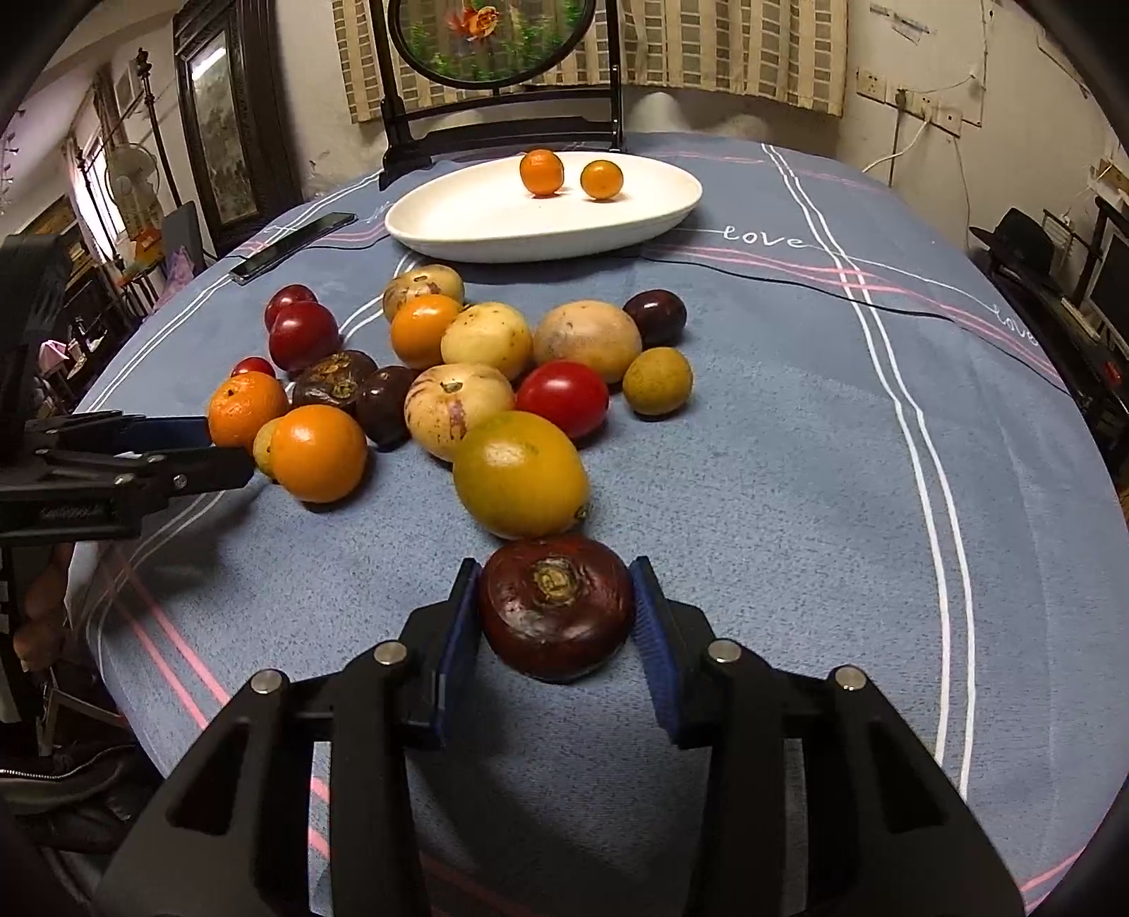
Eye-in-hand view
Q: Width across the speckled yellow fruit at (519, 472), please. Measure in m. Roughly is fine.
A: 0.04 metres
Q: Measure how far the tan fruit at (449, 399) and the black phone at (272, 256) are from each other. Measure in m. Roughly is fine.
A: 0.41 metres
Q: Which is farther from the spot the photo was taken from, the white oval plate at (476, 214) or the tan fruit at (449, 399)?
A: The white oval plate
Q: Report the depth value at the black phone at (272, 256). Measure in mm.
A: 361 millimetres
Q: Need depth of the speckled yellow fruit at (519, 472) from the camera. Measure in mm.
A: 117 millimetres
